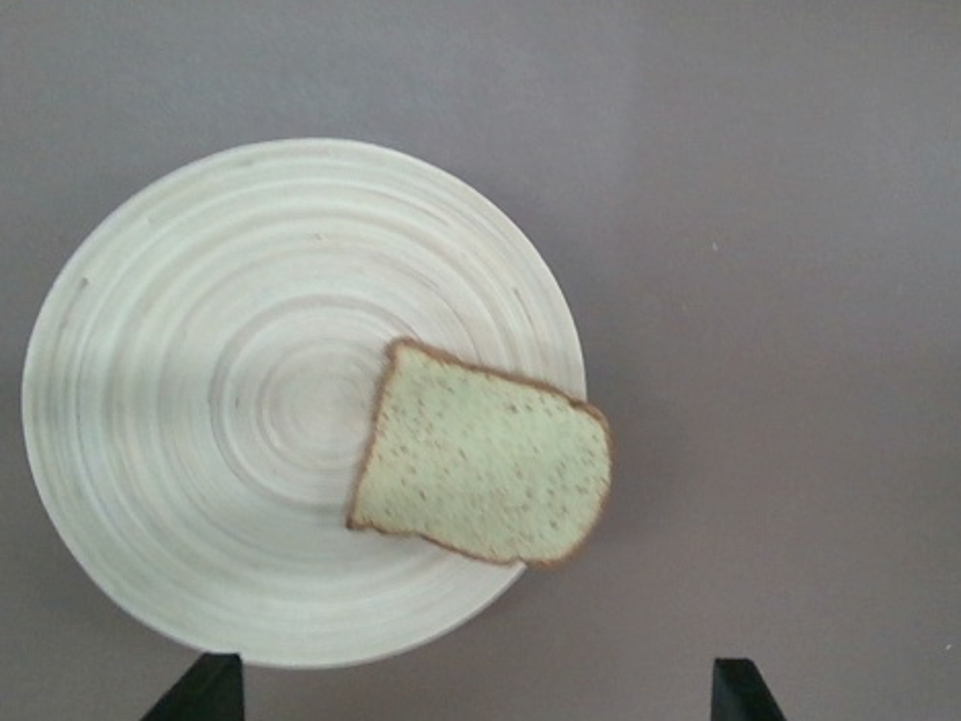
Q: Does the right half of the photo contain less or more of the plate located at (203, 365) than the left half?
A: Less.
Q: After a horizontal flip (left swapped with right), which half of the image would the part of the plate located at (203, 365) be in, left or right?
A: Right.
